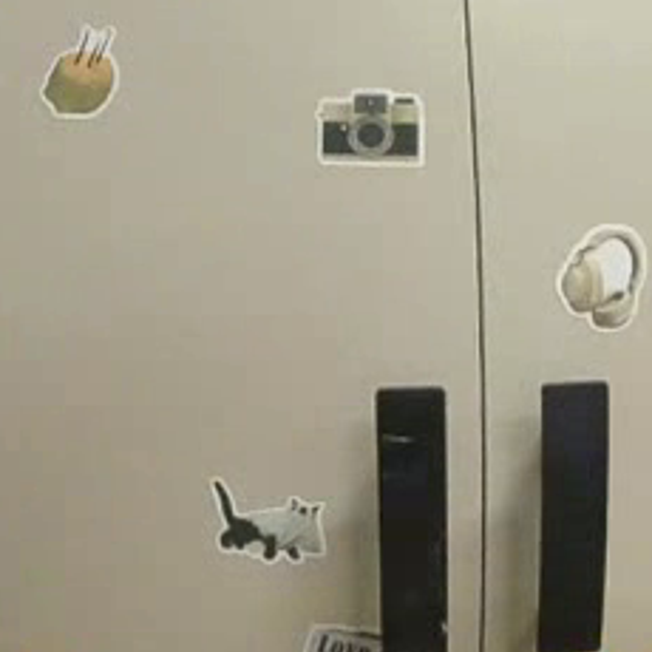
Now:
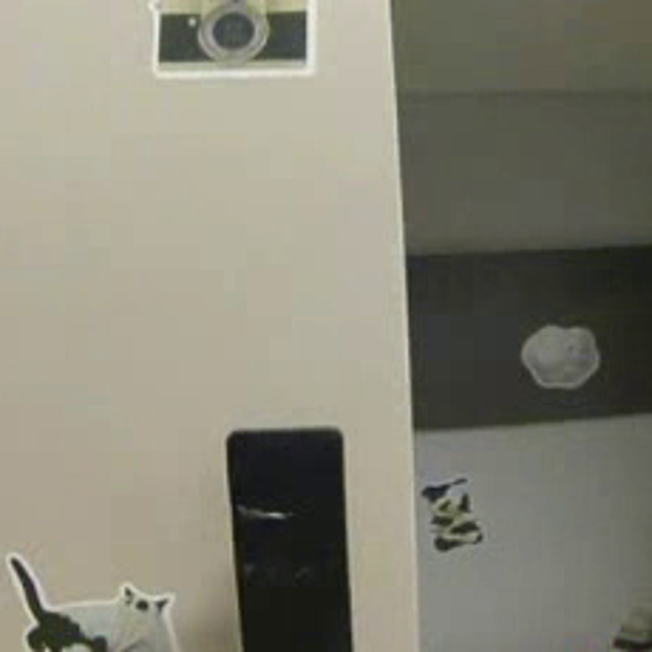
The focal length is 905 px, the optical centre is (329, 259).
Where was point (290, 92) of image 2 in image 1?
[408, 177]
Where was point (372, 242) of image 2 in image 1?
[465, 287]
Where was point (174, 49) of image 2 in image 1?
[332, 146]
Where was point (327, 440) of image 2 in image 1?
[438, 401]
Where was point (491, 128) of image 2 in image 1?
hidden
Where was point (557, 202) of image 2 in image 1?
hidden
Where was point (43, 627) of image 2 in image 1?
[233, 529]
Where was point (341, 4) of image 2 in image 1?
[441, 117]
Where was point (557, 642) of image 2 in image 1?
hidden
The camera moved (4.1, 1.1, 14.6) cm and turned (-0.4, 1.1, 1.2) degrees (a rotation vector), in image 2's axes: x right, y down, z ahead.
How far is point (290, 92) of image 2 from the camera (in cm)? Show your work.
Same point in image 1: (408, 177)
Lens distortion: too large to triangulate
Depth: about 27.0 cm
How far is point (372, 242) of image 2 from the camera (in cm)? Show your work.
Same point in image 1: (465, 287)
Lens distortion: small
Without the rotation = (465, 287) rotated by (0.4, -1.1, -1.2) degrees = (448, 278)
Disparity in x = 448 - 372 = 76 px
Pixels from centre = 448 - 329 = 119 px
Depth = (focal length * move right - pixels from centre * move ahead) / disparity = (905 * 4.1 - 119 * 14.6) / 76 = (3710.5 - 1737.4) / 76 = 1973.1 / 76 = 26.0 cm
